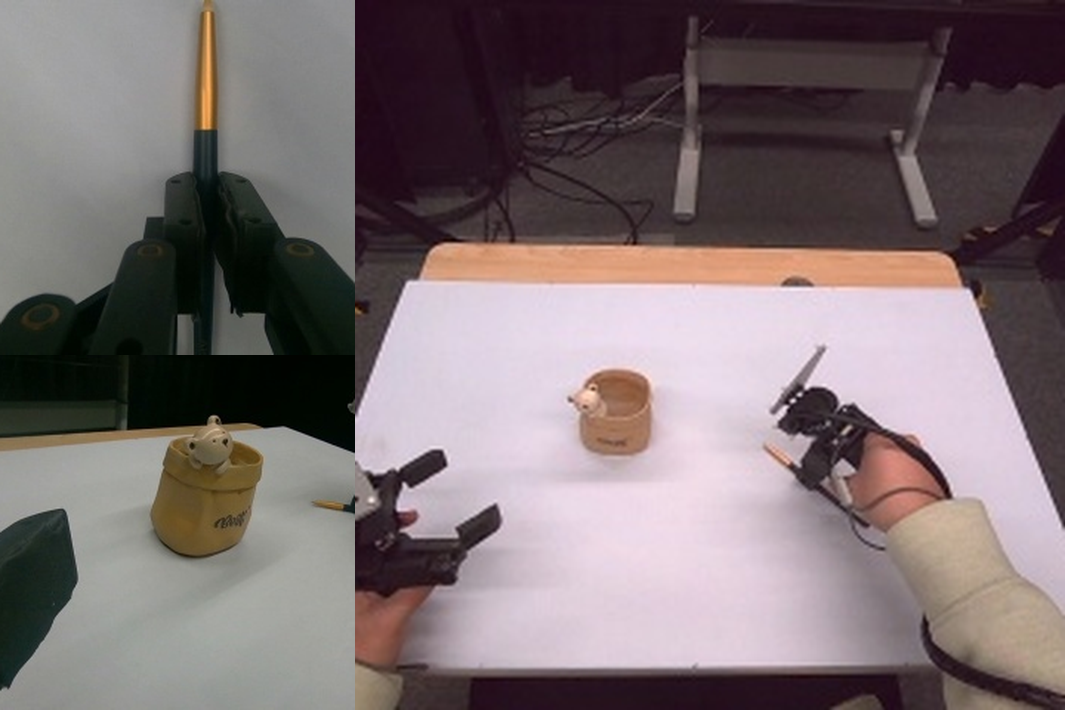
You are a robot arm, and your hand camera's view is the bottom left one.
the tan cloth-look pot at pixel (206, 502) est. width (mm): 75
